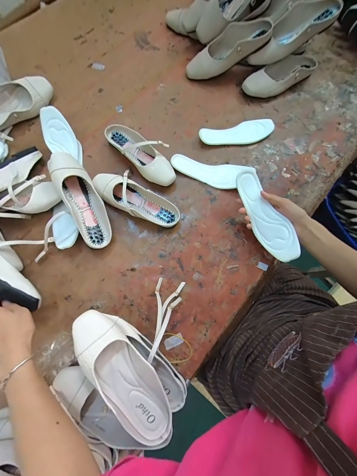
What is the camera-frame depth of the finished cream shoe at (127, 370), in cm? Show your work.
Edge pixels: (92, 310), (152, 449)
Physical size across the line of sight: about 25.3 cm
Size in pixels = sqrt((152 - 92)^2 + (449 - 310)^2) = 151 px
Focal length: about 200 px
Depth = focal length * physical size / size in pixels = 200 * 25.3 / 151 = 33.5 cm
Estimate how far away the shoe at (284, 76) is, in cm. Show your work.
Edge pixels: (246, 94), (312, 58)
Physical size across the line of sight: about 23.3 cm
Size in pixels = sqrt((312 - 246)^2 + (94 - 58)^2) = 75 px
Depth = focal length * physical size / size in pixels = 200 * 23.3 / 75 = 62.1 cm
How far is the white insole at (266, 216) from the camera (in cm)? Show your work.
Edge pixels: (237, 175), (295, 259)
Physical size across the line of sight: about 22.8 cm
Size in pixels = sqrt((295 - 237)^2 + (259 - 175)^2) = 102 px
Depth = focal length * physical size / size in pixels = 200 * 22.8 / 102 = 44.7 cm
